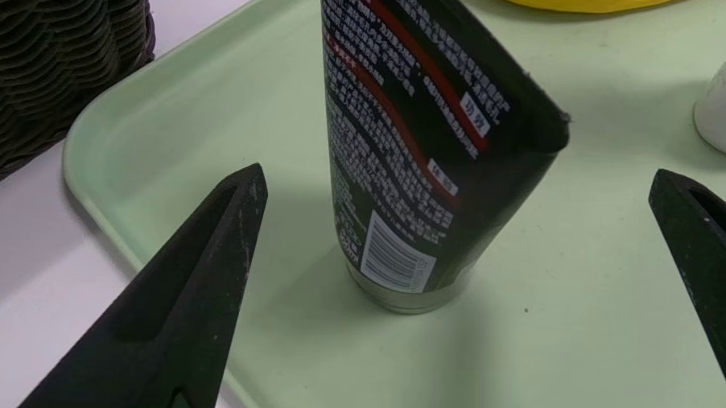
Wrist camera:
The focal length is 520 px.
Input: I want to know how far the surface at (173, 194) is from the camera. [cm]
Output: Around 21.6 centimeters
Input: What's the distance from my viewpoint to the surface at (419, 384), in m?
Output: Around 0.174 meters
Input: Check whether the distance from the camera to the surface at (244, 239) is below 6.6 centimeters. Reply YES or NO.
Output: NO
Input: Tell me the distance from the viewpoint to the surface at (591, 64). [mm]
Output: Around 229 millimeters
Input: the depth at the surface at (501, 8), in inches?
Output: Around 9.9 inches
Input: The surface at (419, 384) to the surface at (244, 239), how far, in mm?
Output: Around 93 millimeters
